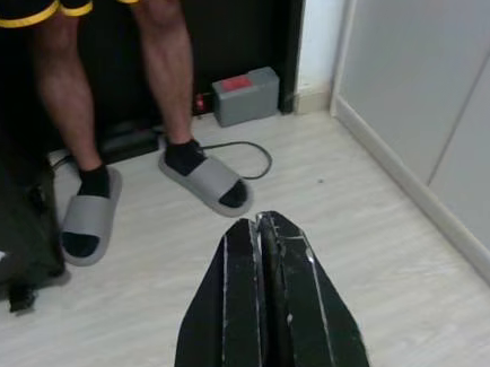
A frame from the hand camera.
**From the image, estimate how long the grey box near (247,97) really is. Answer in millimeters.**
175 millimeters

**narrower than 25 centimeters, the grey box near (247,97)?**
Yep

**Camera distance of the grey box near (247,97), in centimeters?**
123.8 centimeters

